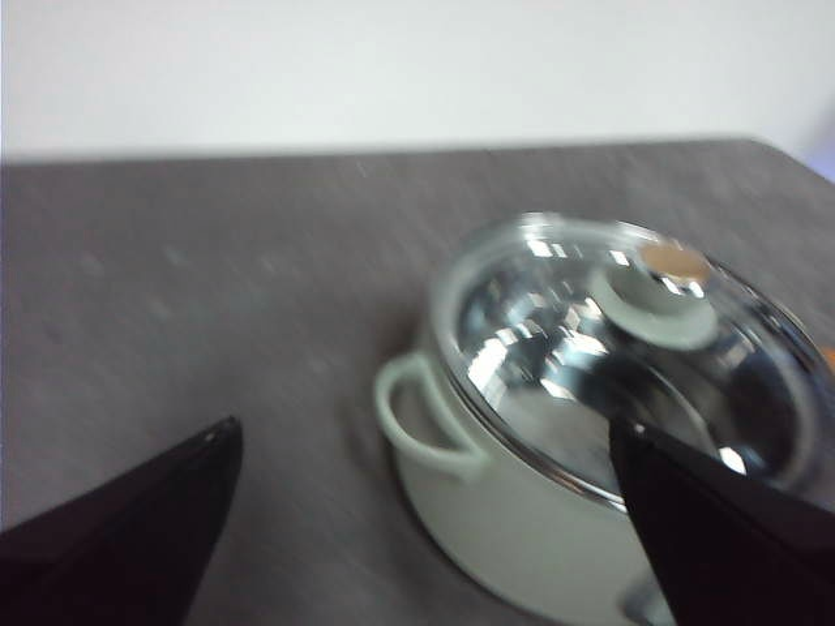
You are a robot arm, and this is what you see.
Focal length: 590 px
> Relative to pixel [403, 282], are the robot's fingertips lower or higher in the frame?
The robot's fingertips are lower in the frame.
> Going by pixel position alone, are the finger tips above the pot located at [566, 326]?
No.
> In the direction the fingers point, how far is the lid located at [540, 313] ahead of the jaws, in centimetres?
Looks like 29.1 cm.
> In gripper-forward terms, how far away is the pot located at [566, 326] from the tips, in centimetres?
29.4 cm.
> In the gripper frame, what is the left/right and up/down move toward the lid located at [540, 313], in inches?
You'd move 3.3 in right and 3.1 in down.
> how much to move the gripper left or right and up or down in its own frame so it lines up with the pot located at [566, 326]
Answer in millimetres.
You'd move 104 mm right and 91 mm down.
